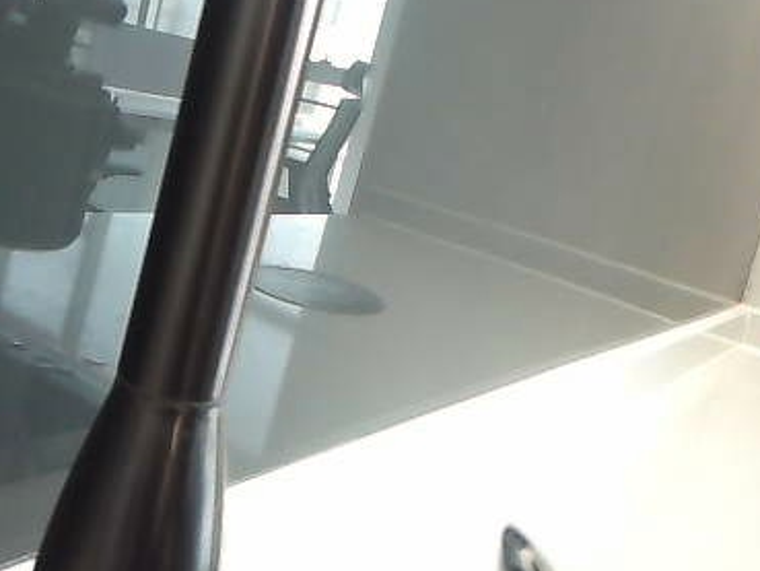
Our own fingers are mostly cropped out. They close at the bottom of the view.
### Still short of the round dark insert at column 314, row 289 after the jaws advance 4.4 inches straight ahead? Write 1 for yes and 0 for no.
1

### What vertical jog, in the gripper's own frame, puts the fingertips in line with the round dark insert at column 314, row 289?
Down 6.0 inches

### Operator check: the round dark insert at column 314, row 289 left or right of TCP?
Right

